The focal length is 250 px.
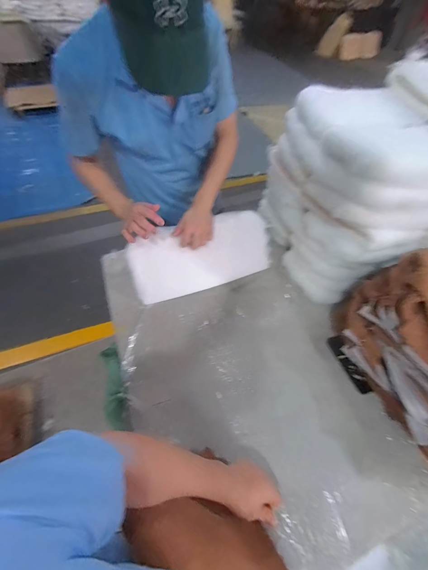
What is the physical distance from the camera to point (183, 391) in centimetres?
65.8

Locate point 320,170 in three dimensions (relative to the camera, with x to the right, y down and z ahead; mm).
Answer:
(259, -282, 619)

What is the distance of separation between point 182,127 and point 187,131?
0.020 meters

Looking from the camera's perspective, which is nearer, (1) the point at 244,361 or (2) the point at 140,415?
(2) the point at 140,415

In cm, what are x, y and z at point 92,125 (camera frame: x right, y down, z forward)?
(-31.8, -41.9, 66.4)

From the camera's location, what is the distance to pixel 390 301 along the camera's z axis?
0.566m

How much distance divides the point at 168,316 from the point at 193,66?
58.9 centimetres

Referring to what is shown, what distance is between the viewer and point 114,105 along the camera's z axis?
63.7 centimetres

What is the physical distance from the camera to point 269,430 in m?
0.594

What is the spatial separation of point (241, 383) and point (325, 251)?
16.73 inches

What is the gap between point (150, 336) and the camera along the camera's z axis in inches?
28.82

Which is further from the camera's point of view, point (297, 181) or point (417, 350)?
point (297, 181)

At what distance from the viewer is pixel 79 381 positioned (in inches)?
53.69

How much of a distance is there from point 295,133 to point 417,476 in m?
0.915

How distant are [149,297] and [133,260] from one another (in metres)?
0.124

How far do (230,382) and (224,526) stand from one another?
0.275 meters

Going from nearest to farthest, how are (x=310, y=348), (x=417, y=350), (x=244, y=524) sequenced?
(x=244, y=524) → (x=417, y=350) → (x=310, y=348)

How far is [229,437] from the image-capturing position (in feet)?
1.958

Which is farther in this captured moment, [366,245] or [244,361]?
[244,361]

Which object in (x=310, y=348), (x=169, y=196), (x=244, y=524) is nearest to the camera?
(x=244, y=524)

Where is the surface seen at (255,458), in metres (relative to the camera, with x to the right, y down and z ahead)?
(0.095, 0.392, 0.572)

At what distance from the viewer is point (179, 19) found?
387 millimetres

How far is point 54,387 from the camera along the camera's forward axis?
4.361ft
